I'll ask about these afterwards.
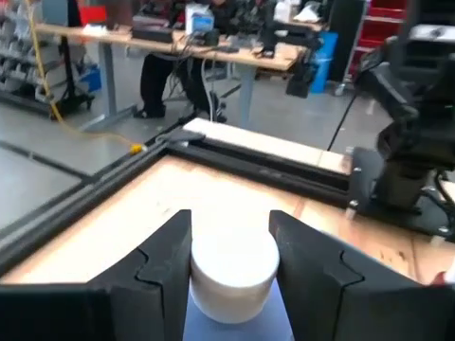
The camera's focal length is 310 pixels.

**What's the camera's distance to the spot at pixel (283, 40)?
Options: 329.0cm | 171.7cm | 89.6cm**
171.7cm

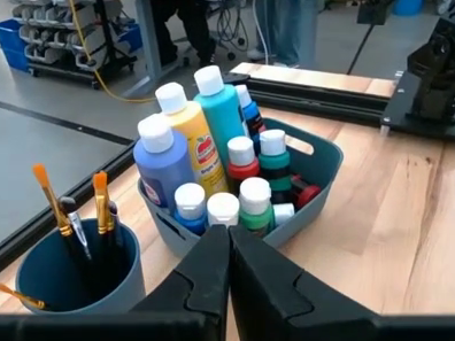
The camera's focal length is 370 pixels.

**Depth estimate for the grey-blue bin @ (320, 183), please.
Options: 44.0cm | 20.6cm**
44.0cm

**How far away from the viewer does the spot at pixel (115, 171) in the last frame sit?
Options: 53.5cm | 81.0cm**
53.5cm

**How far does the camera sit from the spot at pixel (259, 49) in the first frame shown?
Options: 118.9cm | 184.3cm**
184.3cm

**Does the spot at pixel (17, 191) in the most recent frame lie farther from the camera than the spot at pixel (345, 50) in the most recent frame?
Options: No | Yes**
No

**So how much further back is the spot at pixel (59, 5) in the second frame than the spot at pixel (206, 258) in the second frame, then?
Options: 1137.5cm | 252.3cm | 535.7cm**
252.3cm

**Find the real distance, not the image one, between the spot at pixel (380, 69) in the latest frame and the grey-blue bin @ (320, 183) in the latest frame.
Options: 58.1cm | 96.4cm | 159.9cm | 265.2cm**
265.2cm

